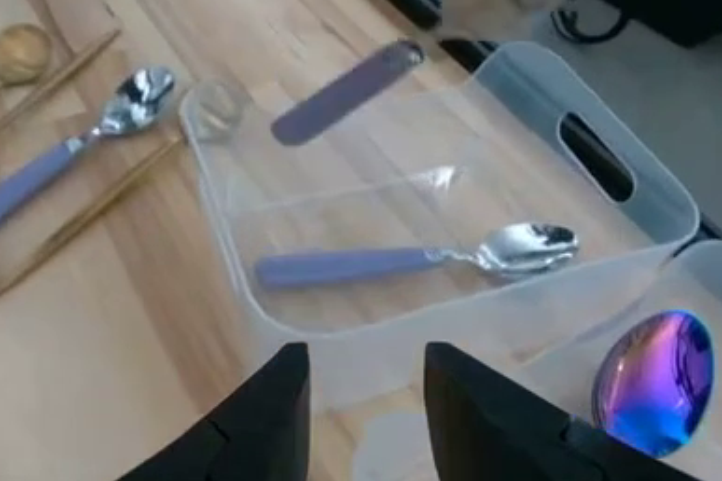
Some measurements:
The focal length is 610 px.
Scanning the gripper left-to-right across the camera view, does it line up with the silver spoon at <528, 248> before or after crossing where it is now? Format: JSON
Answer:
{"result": "after"}
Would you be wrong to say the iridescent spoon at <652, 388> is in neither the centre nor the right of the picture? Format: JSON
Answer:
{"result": "yes"}
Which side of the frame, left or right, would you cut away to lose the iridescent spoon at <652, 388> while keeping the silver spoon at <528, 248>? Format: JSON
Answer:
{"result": "right"}
